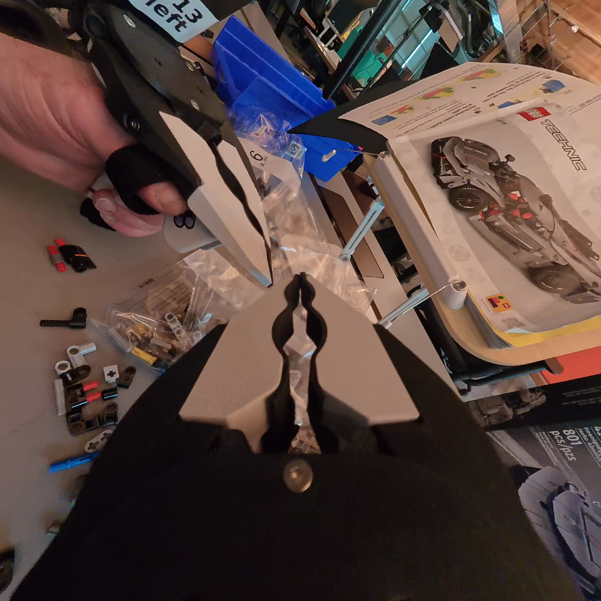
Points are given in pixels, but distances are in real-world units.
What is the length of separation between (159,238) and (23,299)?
121 millimetres

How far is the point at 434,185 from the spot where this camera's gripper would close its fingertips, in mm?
226

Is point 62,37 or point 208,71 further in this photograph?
point 208,71

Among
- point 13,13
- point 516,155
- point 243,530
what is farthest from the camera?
point 516,155

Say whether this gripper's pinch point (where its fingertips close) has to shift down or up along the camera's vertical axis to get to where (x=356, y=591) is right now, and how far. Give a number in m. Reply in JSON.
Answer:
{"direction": "down", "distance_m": 0.057}

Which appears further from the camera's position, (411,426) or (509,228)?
(509,228)

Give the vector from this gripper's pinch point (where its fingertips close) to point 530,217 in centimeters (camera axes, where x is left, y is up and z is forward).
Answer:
(-23.3, 6.9, 10.4)

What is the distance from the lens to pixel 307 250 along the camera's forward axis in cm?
42.5

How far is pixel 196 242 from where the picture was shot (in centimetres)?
15.9

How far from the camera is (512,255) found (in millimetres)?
244

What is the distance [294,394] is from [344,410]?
19.5cm

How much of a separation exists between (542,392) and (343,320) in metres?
0.415

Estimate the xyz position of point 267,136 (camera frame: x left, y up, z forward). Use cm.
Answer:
(5.3, 26.0, 40.1)

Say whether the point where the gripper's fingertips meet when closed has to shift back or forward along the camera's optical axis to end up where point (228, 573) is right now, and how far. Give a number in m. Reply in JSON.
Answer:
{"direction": "back", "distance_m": 0.114}

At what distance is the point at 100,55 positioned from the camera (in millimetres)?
115

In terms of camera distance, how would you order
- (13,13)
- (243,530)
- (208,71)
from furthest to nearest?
(208,71) > (13,13) > (243,530)

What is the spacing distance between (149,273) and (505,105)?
19.82 inches

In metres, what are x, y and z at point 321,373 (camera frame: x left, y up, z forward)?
(-0.006, -0.022, 0.075)

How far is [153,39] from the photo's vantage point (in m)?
0.142

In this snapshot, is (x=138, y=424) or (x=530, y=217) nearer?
(x=138, y=424)

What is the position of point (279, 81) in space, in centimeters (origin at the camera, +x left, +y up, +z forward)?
(4.7, 50.3, 58.0)

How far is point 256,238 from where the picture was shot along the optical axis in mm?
149

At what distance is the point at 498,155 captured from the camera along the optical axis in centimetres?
28.2

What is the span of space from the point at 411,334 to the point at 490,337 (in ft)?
1.020

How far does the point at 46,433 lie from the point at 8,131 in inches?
6.97

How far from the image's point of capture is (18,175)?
21.4 cm

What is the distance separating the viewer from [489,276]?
239 mm
